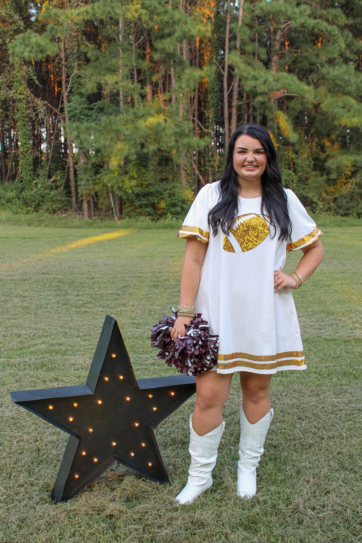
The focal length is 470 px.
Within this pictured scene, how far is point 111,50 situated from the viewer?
1432cm

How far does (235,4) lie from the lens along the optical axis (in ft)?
51.6

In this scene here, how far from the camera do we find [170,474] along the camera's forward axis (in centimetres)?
195

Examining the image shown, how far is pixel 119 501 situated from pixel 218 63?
17.0 meters

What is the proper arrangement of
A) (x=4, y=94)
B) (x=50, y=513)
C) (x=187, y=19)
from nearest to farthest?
(x=50, y=513)
(x=187, y=19)
(x=4, y=94)

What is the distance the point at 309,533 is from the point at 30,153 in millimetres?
16921

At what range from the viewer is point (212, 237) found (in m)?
1.64

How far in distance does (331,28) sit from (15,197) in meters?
11.5

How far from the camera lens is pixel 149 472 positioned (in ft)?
6.11

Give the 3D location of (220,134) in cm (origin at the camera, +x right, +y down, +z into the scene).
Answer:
(155, -545, 1881)

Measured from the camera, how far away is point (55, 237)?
10398 millimetres

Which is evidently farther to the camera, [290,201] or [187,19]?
[187,19]

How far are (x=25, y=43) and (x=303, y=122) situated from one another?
384 inches

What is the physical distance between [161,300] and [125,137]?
29.6 feet

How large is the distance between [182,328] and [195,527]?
0.68m

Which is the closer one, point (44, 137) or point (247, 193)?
point (247, 193)

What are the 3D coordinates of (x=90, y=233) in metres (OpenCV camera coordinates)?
(-2.23, -0.94, 11.63)

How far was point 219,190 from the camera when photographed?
169cm

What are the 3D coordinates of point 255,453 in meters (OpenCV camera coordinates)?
(0.28, 0.69, 1.80)

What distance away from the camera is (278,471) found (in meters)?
1.98

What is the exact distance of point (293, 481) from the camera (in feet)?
6.23

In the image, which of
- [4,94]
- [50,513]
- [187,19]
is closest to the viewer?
[50,513]

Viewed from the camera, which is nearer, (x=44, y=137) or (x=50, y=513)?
(x=50, y=513)
